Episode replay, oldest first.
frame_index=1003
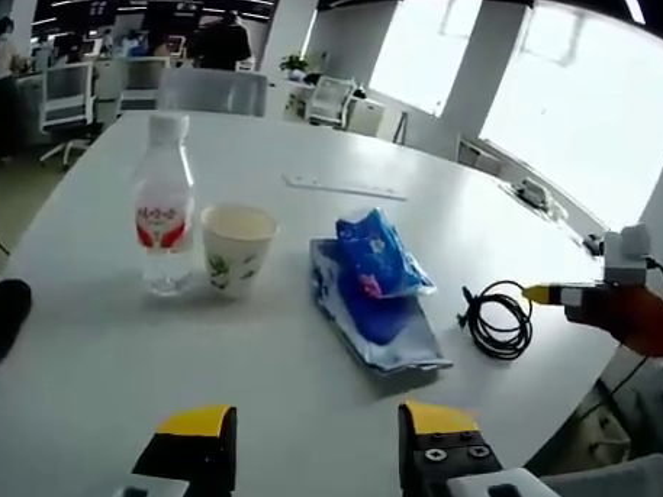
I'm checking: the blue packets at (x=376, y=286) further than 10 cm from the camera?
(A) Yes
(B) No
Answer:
A
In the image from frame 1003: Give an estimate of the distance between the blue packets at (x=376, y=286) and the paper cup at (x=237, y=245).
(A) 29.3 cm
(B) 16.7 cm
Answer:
B
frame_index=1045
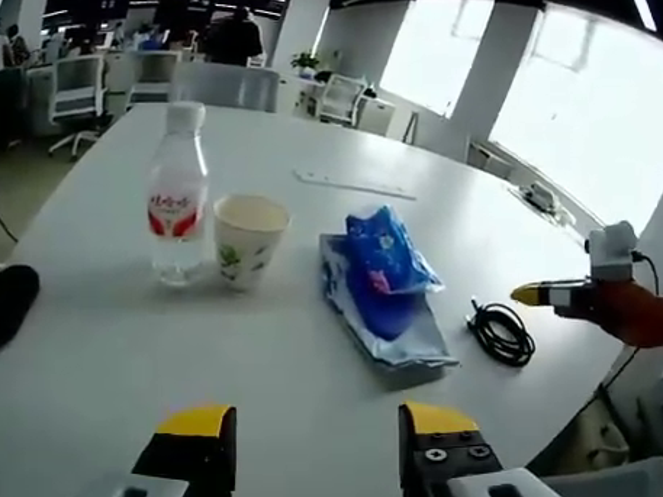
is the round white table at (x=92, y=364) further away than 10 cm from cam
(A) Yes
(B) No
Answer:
A
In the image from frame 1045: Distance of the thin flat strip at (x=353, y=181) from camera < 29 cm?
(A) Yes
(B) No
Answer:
B
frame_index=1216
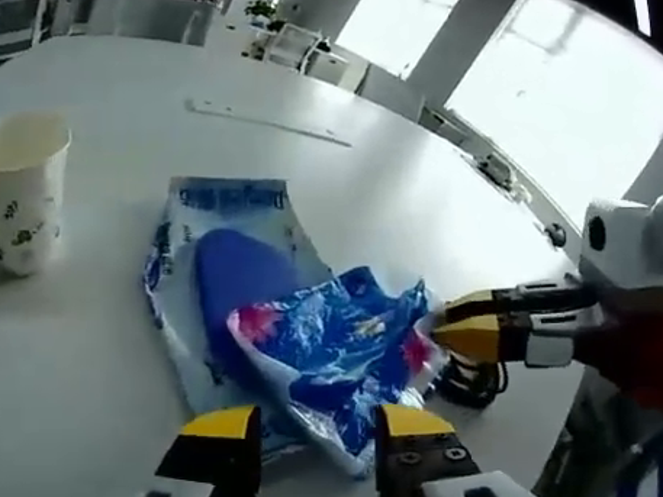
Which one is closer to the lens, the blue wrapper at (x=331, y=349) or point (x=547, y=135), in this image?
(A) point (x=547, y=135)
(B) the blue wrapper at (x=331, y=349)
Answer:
B
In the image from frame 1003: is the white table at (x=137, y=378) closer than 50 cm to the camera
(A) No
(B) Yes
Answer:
B
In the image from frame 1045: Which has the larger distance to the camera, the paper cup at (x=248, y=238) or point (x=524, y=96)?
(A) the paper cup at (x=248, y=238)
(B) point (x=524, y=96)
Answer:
B
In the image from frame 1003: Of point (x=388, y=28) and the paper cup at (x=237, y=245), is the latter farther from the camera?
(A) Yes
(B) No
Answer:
B
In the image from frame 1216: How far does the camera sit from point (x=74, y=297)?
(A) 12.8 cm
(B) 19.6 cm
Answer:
A
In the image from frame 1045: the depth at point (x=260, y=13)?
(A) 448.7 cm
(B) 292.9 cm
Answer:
A
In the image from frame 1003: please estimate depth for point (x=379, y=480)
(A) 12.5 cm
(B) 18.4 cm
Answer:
B
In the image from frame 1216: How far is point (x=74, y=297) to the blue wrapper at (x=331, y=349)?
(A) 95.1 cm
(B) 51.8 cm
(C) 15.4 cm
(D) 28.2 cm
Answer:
C
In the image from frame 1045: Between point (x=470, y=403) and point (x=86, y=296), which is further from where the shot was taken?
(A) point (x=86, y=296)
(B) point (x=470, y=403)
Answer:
B
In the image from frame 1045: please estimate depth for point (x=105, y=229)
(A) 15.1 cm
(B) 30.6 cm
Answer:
B
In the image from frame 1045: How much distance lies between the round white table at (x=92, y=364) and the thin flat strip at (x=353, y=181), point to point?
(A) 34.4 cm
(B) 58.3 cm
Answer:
B
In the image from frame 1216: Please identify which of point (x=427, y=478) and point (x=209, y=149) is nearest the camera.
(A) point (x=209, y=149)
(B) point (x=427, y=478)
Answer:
B
